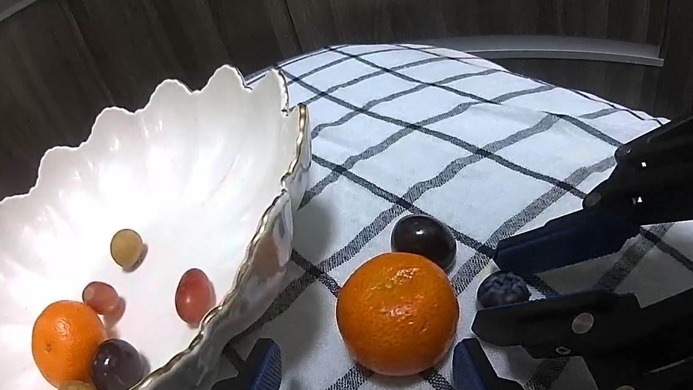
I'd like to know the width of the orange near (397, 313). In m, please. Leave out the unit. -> 0.041
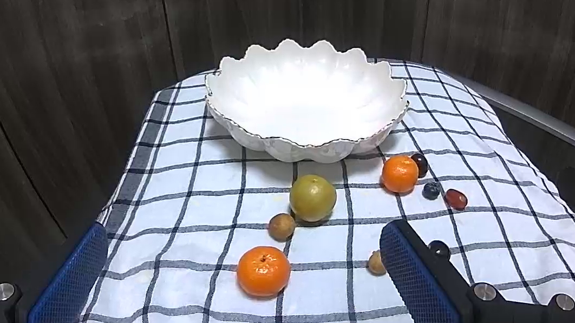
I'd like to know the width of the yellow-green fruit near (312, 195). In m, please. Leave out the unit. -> 0.046
